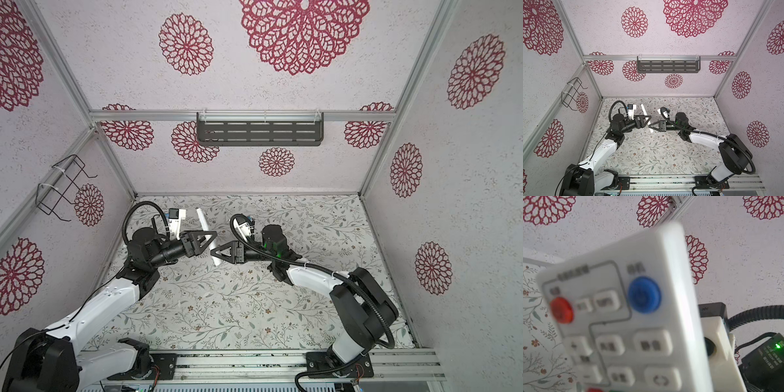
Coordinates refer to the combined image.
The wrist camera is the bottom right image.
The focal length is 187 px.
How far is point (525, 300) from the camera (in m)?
0.43
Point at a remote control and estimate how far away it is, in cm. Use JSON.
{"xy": [641, 355], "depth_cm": 6.8}
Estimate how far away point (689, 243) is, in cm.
77.1
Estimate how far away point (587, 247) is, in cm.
67.4
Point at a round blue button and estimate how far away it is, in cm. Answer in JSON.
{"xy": [644, 294], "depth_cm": 5.8}
